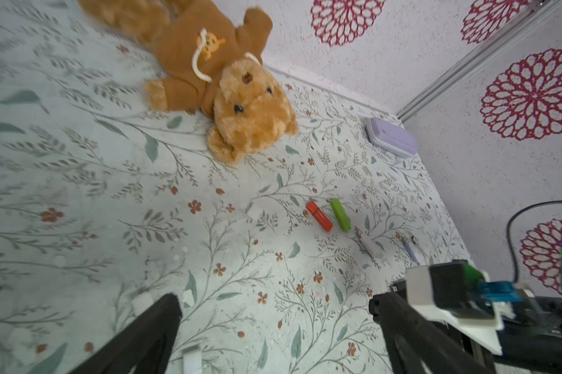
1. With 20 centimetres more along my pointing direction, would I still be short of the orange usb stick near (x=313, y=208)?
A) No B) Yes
B) Yes
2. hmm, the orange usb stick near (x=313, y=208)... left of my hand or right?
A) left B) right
B) right
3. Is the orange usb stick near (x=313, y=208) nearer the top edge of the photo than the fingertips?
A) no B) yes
B) yes
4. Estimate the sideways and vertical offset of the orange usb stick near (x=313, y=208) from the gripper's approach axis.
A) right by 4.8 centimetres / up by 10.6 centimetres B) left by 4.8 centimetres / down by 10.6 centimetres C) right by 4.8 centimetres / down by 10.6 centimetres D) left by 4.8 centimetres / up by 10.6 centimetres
C) right by 4.8 centimetres / down by 10.6 centimetres
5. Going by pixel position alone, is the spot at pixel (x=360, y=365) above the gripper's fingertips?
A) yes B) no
B) no
